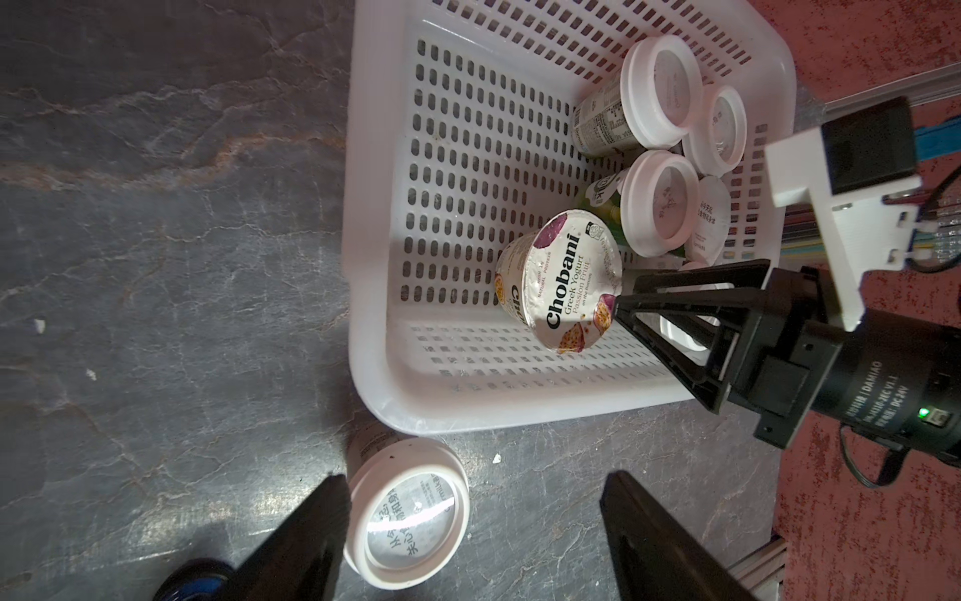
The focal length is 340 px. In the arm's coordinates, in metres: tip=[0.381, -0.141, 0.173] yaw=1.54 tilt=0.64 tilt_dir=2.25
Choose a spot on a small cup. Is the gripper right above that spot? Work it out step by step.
Small cup: pixel (410, 515)
Going straight down, the gripper lands at: (413, 417)
Offset right in the picture ≈ 0.010 m
Offset up in the picture ≈ -0.069 m
Picture right, in the arm's axes = (cos(yaw), sin(yaw)) = (cos(1.54), sin(1.54)) = (0.031, 1.000)
Picture up, in the arm's axes = (-sin(yaw), cos(yaw)) = (-1.000, 0.031)
Move = offset right * picture right + offset up * picture up = 0.010 * (0.031, 1.000) + (-0.069) * (-1.000, 0.031) = (0.069, 0.008) m
Goal = tip + move = (0.381, -0.141) + (0.069, 0.008) = (0.450, -0.133) m
Length of the move = sqrt(0.069^2 + 0.008^2) = 0.069 m
Lined up (within 0.02 m)? 0.069 >= 0.02, so no
